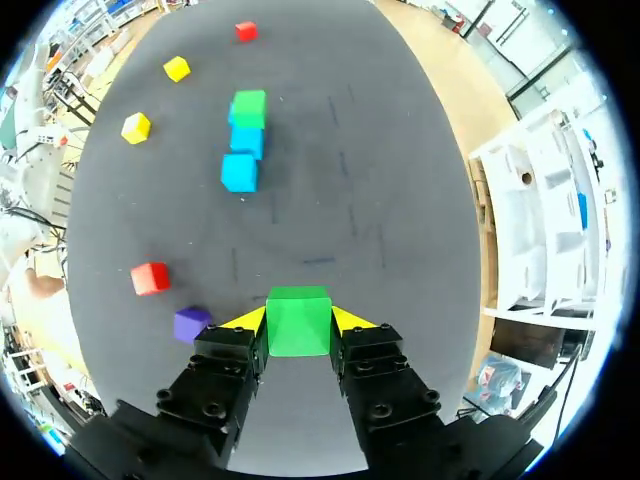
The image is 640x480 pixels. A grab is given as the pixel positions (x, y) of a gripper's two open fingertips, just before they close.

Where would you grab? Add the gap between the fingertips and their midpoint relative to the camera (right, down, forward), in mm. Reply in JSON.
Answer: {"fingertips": [[155, 243], [160, 311]], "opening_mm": 80, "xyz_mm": [-172, 51, 193]}

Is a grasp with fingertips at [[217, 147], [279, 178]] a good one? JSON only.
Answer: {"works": true}

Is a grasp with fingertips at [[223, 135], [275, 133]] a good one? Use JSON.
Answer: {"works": true}

